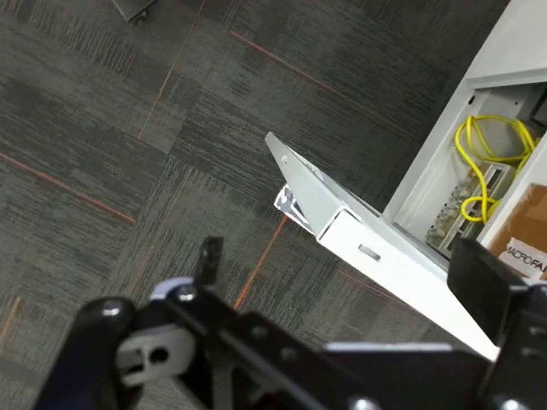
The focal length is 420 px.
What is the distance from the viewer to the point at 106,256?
53.88 inches

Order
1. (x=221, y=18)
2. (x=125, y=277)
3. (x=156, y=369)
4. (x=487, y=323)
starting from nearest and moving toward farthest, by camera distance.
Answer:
1. (x=156, y=369)
2. (x=487, y=323)
3. (x=221, y=18)
4. (x=125, y=277)

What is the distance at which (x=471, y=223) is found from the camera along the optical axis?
43.27 inches

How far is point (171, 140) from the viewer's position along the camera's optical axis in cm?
129.5

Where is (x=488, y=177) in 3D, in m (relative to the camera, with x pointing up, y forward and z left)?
(0.071, 1.131, -0.568)

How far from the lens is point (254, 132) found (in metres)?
1.307

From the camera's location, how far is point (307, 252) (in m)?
1.408

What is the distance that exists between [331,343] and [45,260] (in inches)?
39.97

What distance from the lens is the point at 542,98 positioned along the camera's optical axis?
1.170 meters

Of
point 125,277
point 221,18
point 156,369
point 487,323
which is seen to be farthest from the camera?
point 125,277

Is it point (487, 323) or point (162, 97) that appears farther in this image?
point (162, 97)

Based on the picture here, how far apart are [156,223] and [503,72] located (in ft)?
3.474

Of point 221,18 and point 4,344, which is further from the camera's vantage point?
point 4,344

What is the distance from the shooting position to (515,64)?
0.986 m

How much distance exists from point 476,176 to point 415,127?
0.861 ft

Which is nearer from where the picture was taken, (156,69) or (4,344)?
(156,69)

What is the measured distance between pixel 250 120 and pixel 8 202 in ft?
2.669

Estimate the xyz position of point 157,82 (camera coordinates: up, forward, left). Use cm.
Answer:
(37.0, 124.8, 35.0)

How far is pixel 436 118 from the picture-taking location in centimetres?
132.8

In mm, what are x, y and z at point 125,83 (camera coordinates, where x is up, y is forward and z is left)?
(364, 1241, 447)

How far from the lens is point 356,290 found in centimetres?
144.8

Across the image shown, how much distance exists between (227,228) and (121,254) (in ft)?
1.193

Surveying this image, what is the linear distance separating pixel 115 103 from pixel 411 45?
910 mm
